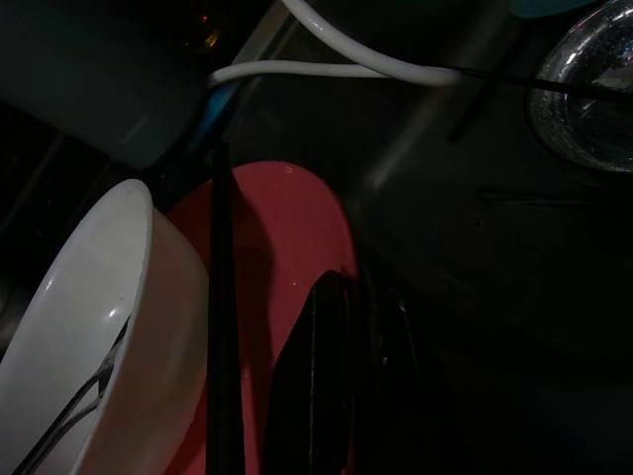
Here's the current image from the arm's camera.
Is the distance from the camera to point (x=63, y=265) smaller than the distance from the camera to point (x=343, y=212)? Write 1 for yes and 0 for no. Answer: 0
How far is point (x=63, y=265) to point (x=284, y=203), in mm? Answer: 139
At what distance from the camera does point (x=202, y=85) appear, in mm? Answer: 349
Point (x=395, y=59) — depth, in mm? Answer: 228
